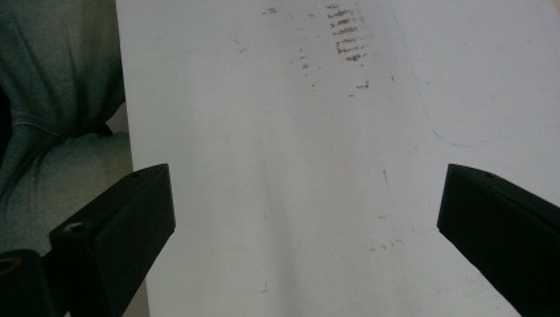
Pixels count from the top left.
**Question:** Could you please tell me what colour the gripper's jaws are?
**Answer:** Black

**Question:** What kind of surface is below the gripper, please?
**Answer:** A flat, whitish surface with dark marks

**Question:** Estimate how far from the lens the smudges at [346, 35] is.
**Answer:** Depth: 0.313 m.

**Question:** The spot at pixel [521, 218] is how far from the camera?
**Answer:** 0.068 m.

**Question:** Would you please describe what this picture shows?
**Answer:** Two gripper jaws are over a flat, marked surface with nothing plainly set on it, and part of a person's clothed leg is visible at the left.

